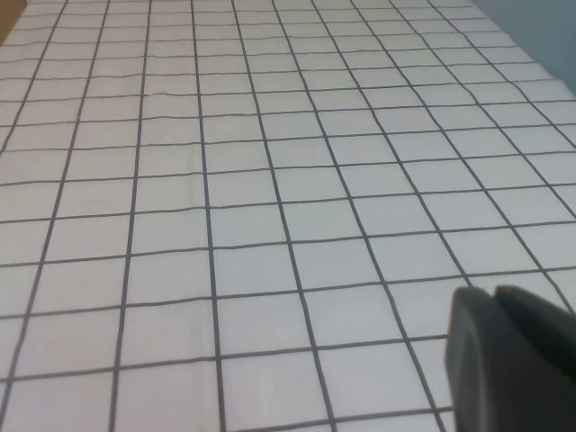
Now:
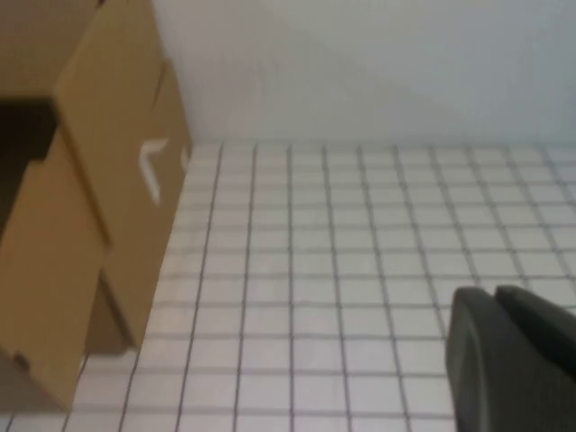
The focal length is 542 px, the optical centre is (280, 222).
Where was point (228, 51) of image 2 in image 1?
out of view
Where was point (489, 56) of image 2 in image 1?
out of view
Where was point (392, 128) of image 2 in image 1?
out of view
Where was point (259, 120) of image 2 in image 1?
out of view
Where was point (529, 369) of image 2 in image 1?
on the gripper
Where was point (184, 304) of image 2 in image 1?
[6, 103]
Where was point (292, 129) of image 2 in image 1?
out of view
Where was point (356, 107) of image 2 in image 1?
out of view
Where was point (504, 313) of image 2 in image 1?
on the gripper
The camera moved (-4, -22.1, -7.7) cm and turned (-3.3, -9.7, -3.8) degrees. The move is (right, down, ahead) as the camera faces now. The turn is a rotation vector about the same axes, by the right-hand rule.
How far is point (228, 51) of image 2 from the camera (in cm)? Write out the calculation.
Same point in image 1: out of view, so can't triangulate
Estimated depth ≈ 66.0 cm
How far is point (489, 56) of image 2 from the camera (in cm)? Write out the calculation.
Same point in image 1: out of view, so can't triangulate
Estimated depth ≈ 64.6 cm
